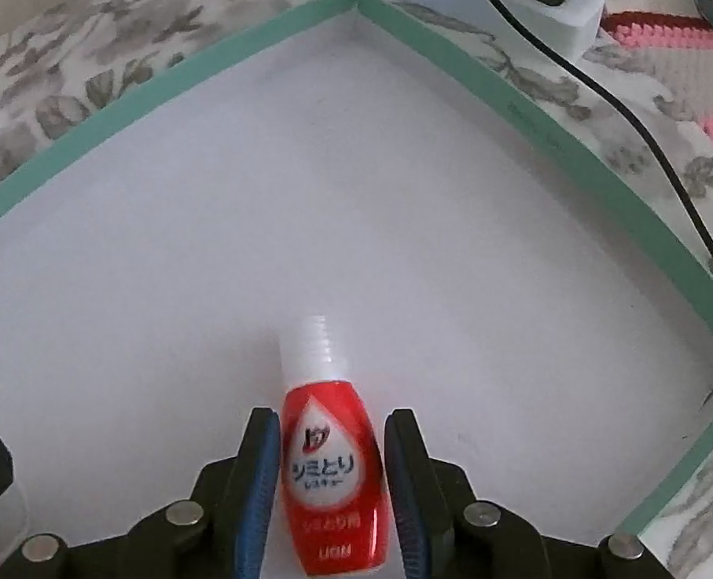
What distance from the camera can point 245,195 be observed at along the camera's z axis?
183 mm

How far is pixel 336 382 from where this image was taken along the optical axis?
12.9 centimetres

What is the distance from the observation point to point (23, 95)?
244mm

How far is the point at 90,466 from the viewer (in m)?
0.141

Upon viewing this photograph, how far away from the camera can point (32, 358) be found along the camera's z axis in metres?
0.160

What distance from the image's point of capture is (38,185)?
0.178m

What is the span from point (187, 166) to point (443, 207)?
0.353 feet

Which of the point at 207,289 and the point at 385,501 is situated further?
the point at 207,289

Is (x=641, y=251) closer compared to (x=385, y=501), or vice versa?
(x=385, y=501)

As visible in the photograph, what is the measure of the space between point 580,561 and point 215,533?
0.211ft

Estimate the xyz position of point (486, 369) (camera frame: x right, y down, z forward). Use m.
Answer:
(0.041, 0.025, 0.147)

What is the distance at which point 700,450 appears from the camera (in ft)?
0.360

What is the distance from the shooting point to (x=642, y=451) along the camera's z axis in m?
0.130

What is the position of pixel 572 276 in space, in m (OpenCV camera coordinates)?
(0.075, -0.005, 0.157)

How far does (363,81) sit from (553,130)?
9.1 centimetres

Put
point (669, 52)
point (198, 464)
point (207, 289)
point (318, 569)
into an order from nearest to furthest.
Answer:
point (318, 569) < point (198, 464) < point (207, 289) < point (669, 52)

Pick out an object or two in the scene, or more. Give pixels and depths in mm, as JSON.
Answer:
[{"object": "small red squeeze bottle", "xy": [334, 497], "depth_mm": 114}]

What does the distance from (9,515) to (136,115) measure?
17.3 centimetres
